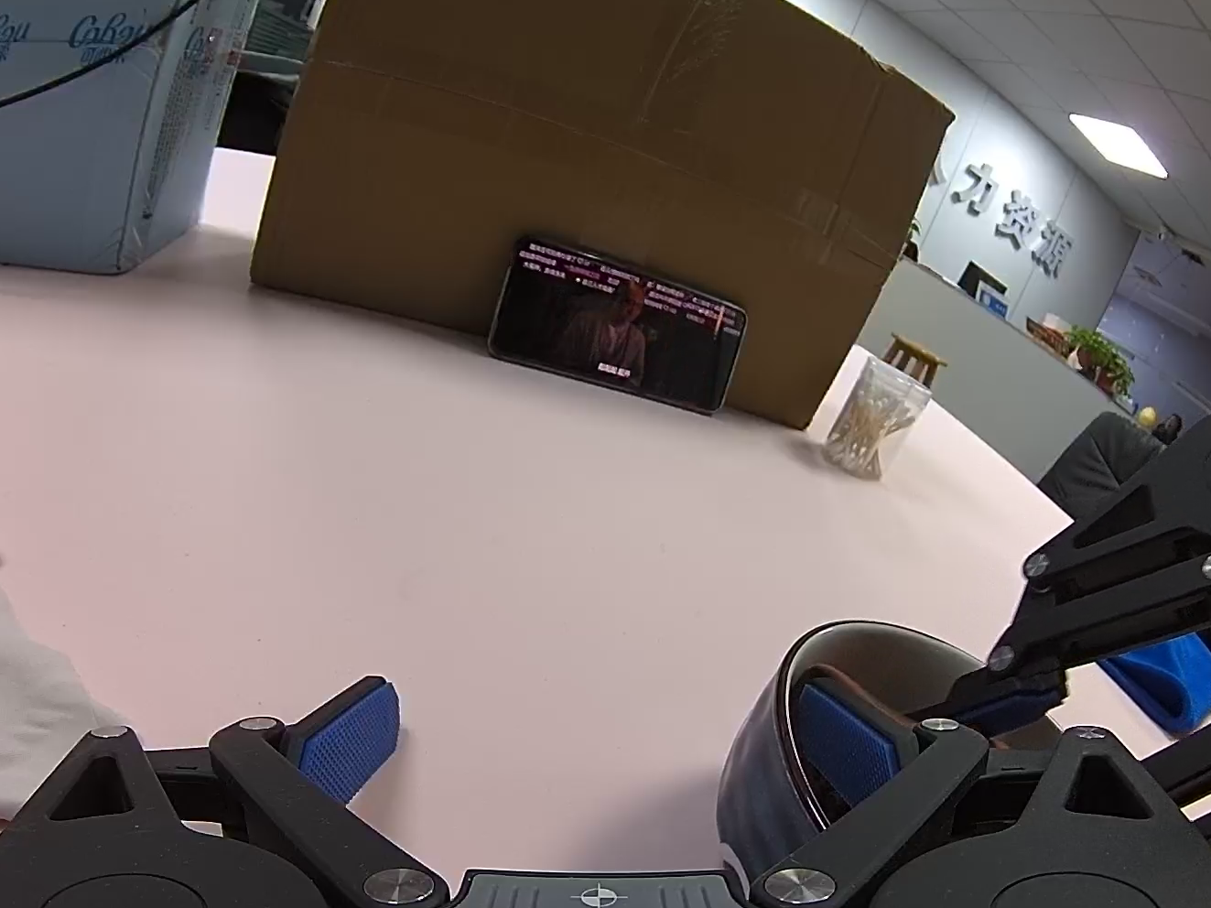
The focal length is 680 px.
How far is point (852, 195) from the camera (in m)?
0.387
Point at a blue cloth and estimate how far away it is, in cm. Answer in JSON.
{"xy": [1173, 679], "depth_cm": 31.2}
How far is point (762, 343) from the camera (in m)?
0.438
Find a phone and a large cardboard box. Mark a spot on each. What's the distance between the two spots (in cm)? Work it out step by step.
Phone: at (582, 316), depth ~ 38.3 cm
Large cardboard box: at (521, 63), depth ~ 30.9 cm
Difference in the image plane ~ 13.5 cm
Depth difference = 38.3 - 30.9 = 7.4 cm
Straight-line distance = sqrt(difference in the image plane**2 + depth difference**2) = sqrt(13.5**2 + 7.4**2) = 15.4 cm
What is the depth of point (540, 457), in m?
0.299
